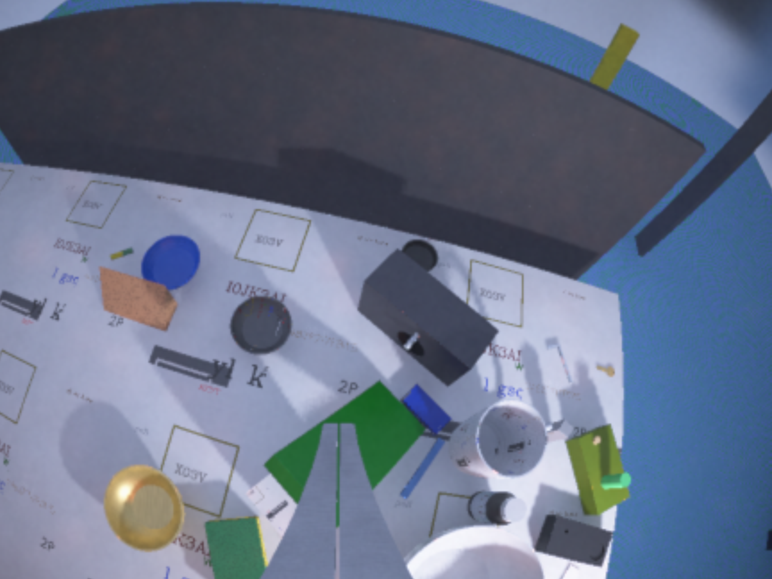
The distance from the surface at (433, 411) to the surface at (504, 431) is 107 millimetres.
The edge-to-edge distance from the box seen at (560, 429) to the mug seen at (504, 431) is 30 millimetres.
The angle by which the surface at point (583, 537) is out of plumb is 89°.
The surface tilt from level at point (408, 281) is 0°.
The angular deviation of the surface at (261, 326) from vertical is 90°.
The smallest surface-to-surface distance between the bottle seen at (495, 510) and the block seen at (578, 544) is 87 millimetres.
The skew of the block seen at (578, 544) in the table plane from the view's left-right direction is 22°.
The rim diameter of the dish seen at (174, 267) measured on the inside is 99 millimetres.
